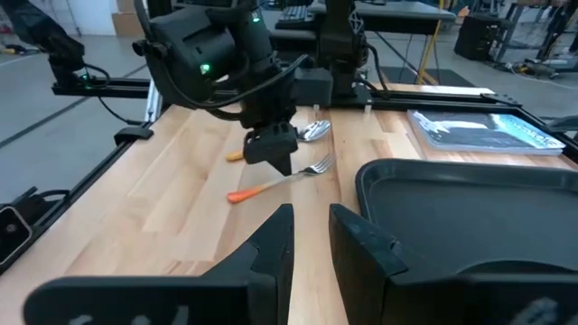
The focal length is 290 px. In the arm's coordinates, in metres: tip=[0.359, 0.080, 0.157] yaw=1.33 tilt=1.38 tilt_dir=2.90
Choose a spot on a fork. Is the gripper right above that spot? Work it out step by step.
Fork: pixel (316, 170)
Going straight down, the gripper lands: below the image
Gap right in the image ≈ 0.036 m
Gap up in the image ≈ 0.273 m
Image right, in the arm's axes = (cos(yaw), sin(yaw)) = (cos(1.33), sin(1.33)) = (0.238, 0.971)
Image up, in the arm's axes = (-sin(yaw), cos(yaw)) = (-0.971, 0.238)
Move = gap right × image right + gap up × image up = 0.036 × (0.238, 0.971) + 0.273 × (-0.971, 0.238) = (-0.257, 0.100) m
Target = tip + move = (0.359, 0.080) + (-0.257, 0.100) = (0.102, 0.180) m
Length of the move = √((-0.257)² + 0.100²) = 0.276 m
Lined up (within 0.02 m)? 0.276 ≥ 0.02, so no
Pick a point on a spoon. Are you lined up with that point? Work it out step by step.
Spoon: pixel (313, 131)
Going straight down, the gripper lands: below the image
Gap right in the image ≈ 0.040 m
Gap up in the image ≈ 0.392 m
Image right, in the arm's axes = (cos(yaw), sin(yaw)) = (cos(1.33), sin(1.33)) = (0.238, 0.971)
Image up, in the arm's axes = (-sin(yaw), cos(yaw)) = (-0.971, 0.238)
Move = gap right × image right + gap up × image up = 0.040 × (0.238, 0.971) + 0.392 × (-0.971, 0.238) = (-0.371, 0.132) m
Target = tip + move = (0.359, 0.080) + (-0.371, 0.132) = (-0.012, 0.212) m
Length of the move = √((-0.371)² + 0.132²) = 0.394 m
Lined up (within 0.02 m)? 0.394 ≥ 0.02, so no
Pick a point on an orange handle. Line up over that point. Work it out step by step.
Orange handle: pixel (239, 195)
Going straight down, the gripper lands: below the image
Gap right in the image ≈ -0.067 m
Gap up in the image ≈ 0.212 m
Image right, in the arm's axes = (cos(yaw), sin(yaw)) = (cos(1.33), sin(1.33)) = (0.238, 0.971)
Image up, in the arm's axes = (-sin(yaw), cos(yaw)) = (-0.971, 0.238)
Move = gap right × image right + gap up × image up = -0.067 × (0.238, 0.971) + 0.212 × (-0.971, 0.238) = (-0.222, -0.015) m
Target = tip + move = (0.359, 0.080) + (-0.222, -0.015) = (0.137, 0.065) m
Length of the move = √((-0.222)² + (-0.015)²) = 0.223 m
Lined up to begin with (within 0.02 m)? 0.223 ≥ 0.02, so no
